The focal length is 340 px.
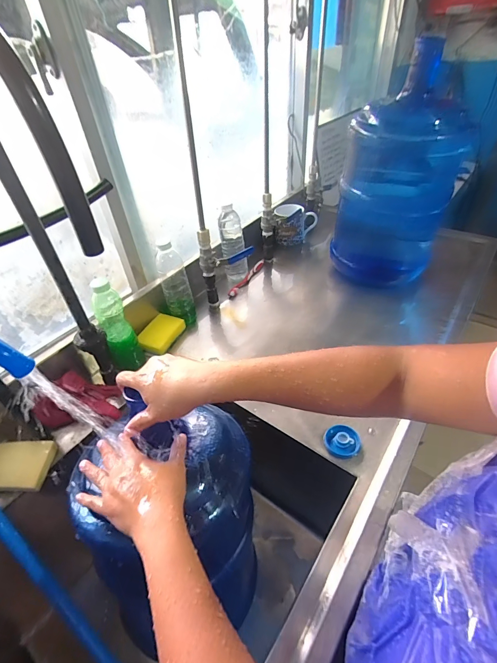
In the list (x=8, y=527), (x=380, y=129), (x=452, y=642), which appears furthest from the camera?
(x=380, y=129)

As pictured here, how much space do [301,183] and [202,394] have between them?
96.9cm

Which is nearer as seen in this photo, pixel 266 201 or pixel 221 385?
pixel 221 385

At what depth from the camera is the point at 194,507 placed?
41.5 cm

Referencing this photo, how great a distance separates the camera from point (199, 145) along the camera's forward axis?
85.0cm

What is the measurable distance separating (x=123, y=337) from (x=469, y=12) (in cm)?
172.5

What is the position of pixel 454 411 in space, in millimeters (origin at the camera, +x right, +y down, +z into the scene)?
(191, 74, 311)

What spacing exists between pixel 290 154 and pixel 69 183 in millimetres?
982

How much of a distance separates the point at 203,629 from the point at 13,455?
1.441 ft

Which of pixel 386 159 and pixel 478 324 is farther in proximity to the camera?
pixel 478 324

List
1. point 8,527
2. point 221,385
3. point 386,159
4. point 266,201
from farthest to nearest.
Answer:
point 266,201, point 386,159, point 8,527, point 221,385

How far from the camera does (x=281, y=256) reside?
3.376ft

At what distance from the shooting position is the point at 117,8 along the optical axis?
1.425 m

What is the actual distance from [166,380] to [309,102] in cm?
104.3

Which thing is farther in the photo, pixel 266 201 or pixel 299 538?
pixel 266 201

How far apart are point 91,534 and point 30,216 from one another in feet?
1.324

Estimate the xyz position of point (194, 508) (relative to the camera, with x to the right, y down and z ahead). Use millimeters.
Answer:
(-67, 219, 414)

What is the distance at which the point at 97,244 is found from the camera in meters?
0.318

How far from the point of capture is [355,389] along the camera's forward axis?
1.165 feet

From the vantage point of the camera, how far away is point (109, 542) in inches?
15.50

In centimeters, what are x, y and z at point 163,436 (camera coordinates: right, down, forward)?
(-11.3, 14.0, 44.6)

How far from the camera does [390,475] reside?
1.695 ft

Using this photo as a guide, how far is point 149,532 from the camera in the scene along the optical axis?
1.121ft
